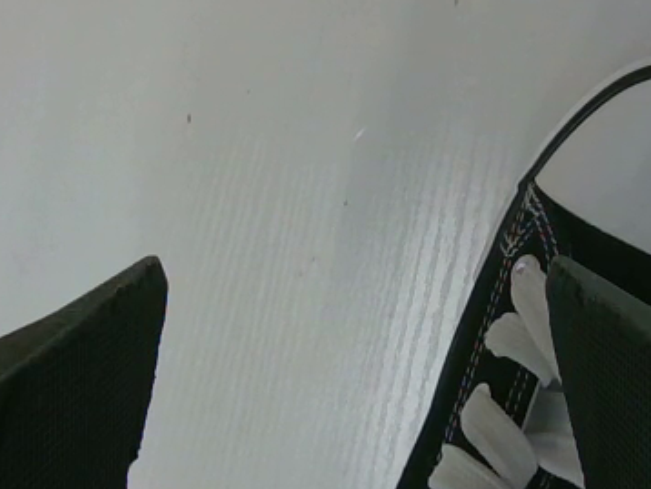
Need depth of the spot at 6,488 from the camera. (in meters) 0.088 m.
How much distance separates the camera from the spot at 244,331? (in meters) Approximately 0.275 m.
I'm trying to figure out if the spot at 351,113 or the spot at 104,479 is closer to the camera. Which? The spot at 104,479 sits closer.
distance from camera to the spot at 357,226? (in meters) Maybe 0.252 m.
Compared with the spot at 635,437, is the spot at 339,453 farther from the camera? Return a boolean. True
